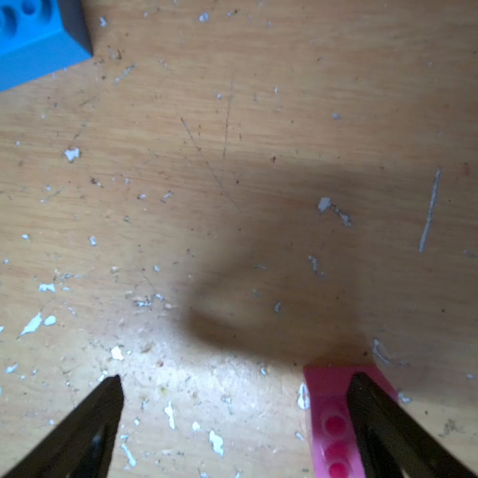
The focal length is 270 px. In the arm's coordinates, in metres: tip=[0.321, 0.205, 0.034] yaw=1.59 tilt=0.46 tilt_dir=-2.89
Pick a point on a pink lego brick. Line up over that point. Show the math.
Pink lego brick: pixel (333, 437)
Where the gripper would land: (235, 355)
Gap right in the picture ≈ 0.037 m
Gap up in the picture ≈ -0.016 m
Picture right, in the arm's axes = (cos(yaw), sin(yaw)) = (cos(1.59), sin(1.59)) = (-0.019, 1.000)
Picture up, in the arm's axes = (-sin(yaw), cos(yaw)) = (-1.000, -0.019)
Move = gap right × picture right + gap up × picture up = 0.037 × (-0.019, 1.000) + (-0.016) × (-1.000, -0.019) = (0.015, 0.037) m
Goal = tip + move = (0.321, 0.205) + (0.015, 0.037) = (0.336, 0.242) m
Length of the move = √(0.015² + 0.037²) = 0.040 m
Lined up to begin with (within 0.02 m)? 0.040 ≥ 0.02, so no
